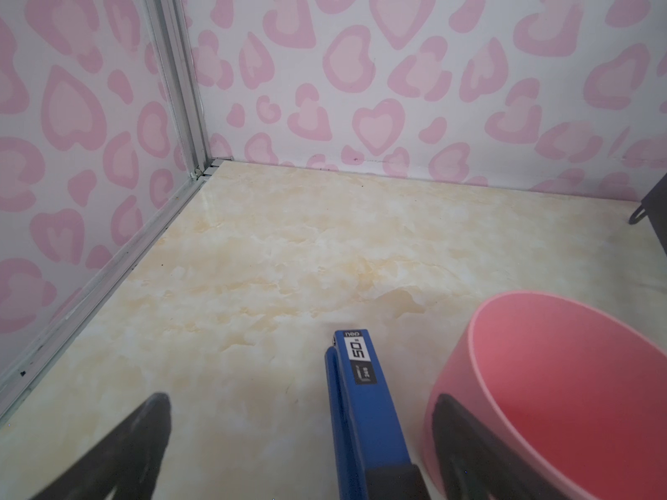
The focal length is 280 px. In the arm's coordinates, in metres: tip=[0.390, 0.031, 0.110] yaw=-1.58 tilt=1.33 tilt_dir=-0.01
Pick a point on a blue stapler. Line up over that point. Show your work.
Blue stapler: at (363, 390)
Going straight down, the gripper lands at: (293, 490)
Error right in the image ≈ 0.039 m
Error up in the image ≈ 0.032 m
Image right, in the arm's axes = (cos(yaw), sin(yaw)) = (cos(-1.58), sin(-1.58)) = (-0.009, -1.000)
Image up, in the arm's axes = (-sin(yaw), cos(yaw)) = (1.000, -0.009)
Move = error right * image right + error up * image up = 0.039 * (-0.009, -1.000) + 0.032 * (1.000, -0.009) = (0.032, -0.039) m
Goal = tip + move = (0.390, 0.031) + (0.032, -0.039) = (0.422, -0.008) m
Distance to move = sqrt(0.032^2 + (-0.039)^2) = 0.050 m
Lined up before moving (within 0.02 m)? 0.050 >= 0.02, so no
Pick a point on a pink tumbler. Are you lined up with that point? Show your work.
Pink tumbler: at (557, 390)
Going straight down, the gripper lands at: (293, 490)
Error right in the image ≈ 0.143 m
Error up in the image ≈ 0.029 m
Image right, in the arm's axes = (cos(yaw), sin(yaw)) = (cos(-1.58), sin(-1.58)) = (-0.009, -1.000)
Image up, in the arm's axes = (-sin(yaw), cos(yaw)) = (1.000, -0.009)
Move = error right * image right + error up * image up = 0.143 * (-0.009, -1.000) + 0.029 * (1.000, -0.009) = (0.028, -0.143) m
Goal = tip + move = (0.390, 0.031) + (0.028, -0.143) = (0.418, -0.112) m
Distance to move = sqrt(0.028^2 + (-0.143)^2) = 0.146 m
Lined up (within 0.02 m)? 0.146 >= 0.02, so no
